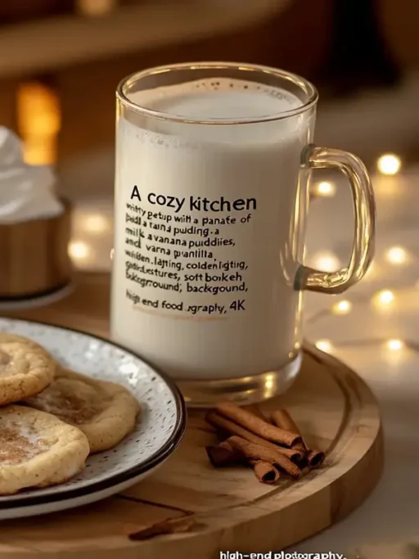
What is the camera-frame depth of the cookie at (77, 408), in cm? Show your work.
Edge pixels: (56, 368), (134, 427)
True size parallel to the image plane ≈ 4.5 cm
Size in pixels = √((134 − 56)² + (427 − 368)²) = 98 px
Focal length ≈ 2100 px
Depth = focal length × true size ÷ size in pixels = 2100 × 4.5 ÷ 98 = 96.4 cm
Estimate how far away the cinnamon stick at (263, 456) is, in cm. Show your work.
Edge pixels: (226, 440), (300, 470)
True size parallel to the image plane ≈ 3.6 cm
Size in pixels = √((300 − 226)² + (470 − 440)²) = 80 px
Depth = focal length × true size ÷ size in pixels = 2100 × 3.6 ÷ 80 = 94.5 cm
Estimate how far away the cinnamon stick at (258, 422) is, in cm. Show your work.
Edge pixels: (216, 406), (299, 444)
True size parallel to the image plane ≈ 4.2 cm
Size in pixels = √((299 − 216)² + (444 − 406)²) = 91 px
Depth = focal length × true size ÷ size in pixels = 2100 × 4.2 ÷ 91 = 96.9 cm
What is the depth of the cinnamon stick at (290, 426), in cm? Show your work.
Edge pixels: (273, 411), (320, 465)
True size parallel to the image plane ≈ 3.3 cm
Size in pixels = √((320 − 273)² + (465 − 411)²) = 72 px
Depth = focal length × true size ÷ size in pixels = 2100 × 3.3 ÷ 72 = 96.2 cm
